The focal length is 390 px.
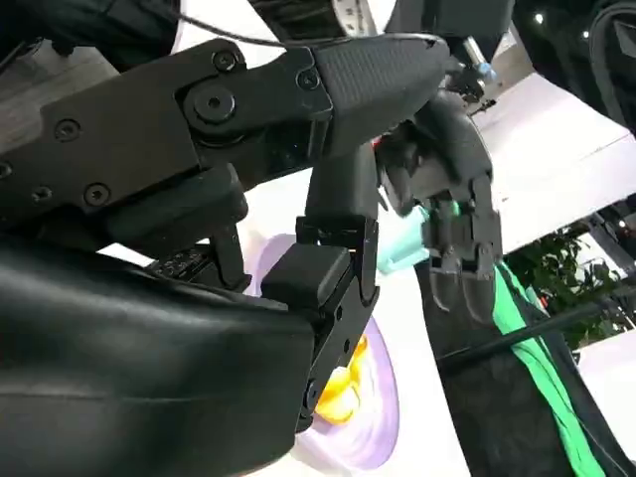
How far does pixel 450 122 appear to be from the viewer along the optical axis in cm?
20.5

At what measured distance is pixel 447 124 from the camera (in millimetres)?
205
